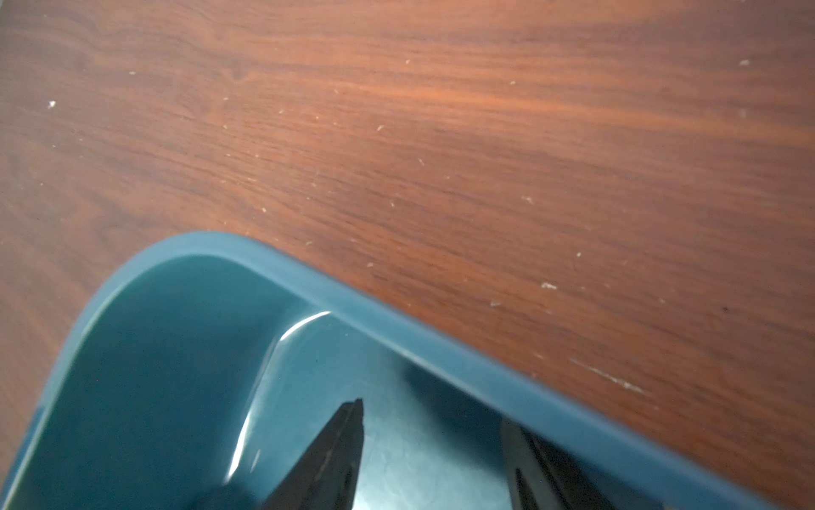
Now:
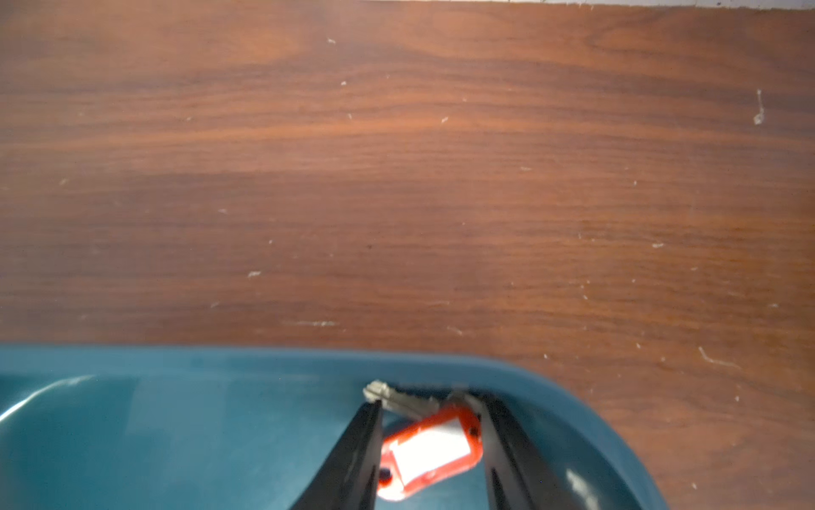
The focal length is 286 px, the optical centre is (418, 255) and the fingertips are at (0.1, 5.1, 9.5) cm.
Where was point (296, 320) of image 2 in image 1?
[590, 364]
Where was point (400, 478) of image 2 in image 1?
out of view
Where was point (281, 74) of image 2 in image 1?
[644, 40]
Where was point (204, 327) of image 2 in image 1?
[477, 325]
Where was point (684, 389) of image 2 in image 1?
out of view
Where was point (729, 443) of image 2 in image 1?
out of view
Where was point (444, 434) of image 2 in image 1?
out of view
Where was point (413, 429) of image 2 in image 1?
out of view
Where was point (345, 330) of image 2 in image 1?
[658, 409]
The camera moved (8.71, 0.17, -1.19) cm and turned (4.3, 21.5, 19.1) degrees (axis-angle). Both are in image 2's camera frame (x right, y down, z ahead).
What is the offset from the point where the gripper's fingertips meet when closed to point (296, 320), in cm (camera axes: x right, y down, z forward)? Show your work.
Same point in image 1: (590, 364)
Lens distortion: small
With the camera's turn undone = (590, 364) rotated by (-4.3, -21.5, -19.1) degrees = (495, 332)
Parallax in x = 495 − 296 = 199 px
Pixels from centre = 495 − 418 = 77 px
Depth = (focal length × move right − pixels from centre × move ahead) / parallax = (286 × 8.71 − 77 × (-1.19)) / 199 = (2491.06 − (-91.63)) / 199 = 2582.69 / 199 = 13.0 cm
Right of the camera ≈ -5.6 cm
Down from the camera ≈ 2.8 cm
Offset = (right, down, depth) − fingertips = (-5.6, 2.8, 13.0) − (0.1, 5.1, 9.5) = (-5.7, -2.3, 3.5) cm
Between the fingers? no
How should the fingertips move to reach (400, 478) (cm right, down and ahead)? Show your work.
Same point in image 1: out of view, so can't triangulate
Depth by eye ≈ 10.4 cm
Right of the camera ≈ -0.7 cm
Down from the camera ≈ 7.6 cm
Offset = (right, down, depth) − fingertips = (-0.7, 7.6, 10.4) − (0.1, 5.1, 9.5) = (-0.8, 2.5, 0.9) cm
Between the fingers? no
